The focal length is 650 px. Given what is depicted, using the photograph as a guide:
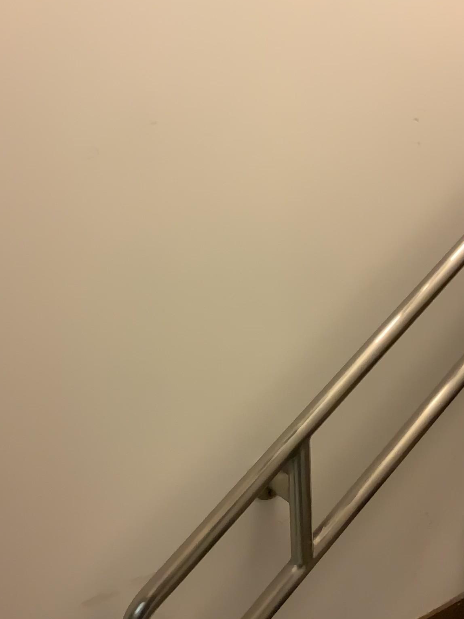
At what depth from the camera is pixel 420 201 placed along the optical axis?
1080 mm

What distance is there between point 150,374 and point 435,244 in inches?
21.8

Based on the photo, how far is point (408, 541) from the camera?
122cm

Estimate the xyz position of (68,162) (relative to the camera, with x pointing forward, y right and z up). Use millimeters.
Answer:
(775, -194, 175)

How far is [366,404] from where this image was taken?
1.10m

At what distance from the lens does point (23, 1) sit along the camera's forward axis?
0.72 metres

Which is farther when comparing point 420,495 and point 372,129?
point 420,495

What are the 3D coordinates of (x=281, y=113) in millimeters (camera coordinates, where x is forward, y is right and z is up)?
(912, 69, 273)

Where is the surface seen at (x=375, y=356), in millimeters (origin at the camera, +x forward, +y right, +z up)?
(1088, 240, -79)

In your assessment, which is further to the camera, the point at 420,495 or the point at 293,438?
the point at 420,495

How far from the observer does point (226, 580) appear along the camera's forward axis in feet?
3.35

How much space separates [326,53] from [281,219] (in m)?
0.24

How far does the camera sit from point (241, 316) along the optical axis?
37.1 inches

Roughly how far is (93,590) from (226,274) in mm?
480

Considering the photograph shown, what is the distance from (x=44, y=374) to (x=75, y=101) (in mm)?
331

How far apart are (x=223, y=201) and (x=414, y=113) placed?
372 mm

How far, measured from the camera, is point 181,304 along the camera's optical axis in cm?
89

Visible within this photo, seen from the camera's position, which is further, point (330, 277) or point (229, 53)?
point (330, 277)

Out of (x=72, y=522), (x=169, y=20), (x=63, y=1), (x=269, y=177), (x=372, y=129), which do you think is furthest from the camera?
(x=372, y=129)

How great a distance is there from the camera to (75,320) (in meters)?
0.81

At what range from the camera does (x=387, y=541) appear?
1195 mm

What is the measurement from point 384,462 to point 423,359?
0.74 ft

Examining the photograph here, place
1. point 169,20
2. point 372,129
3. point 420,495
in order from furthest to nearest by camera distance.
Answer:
point 420,495
point 372,129
point 169,20
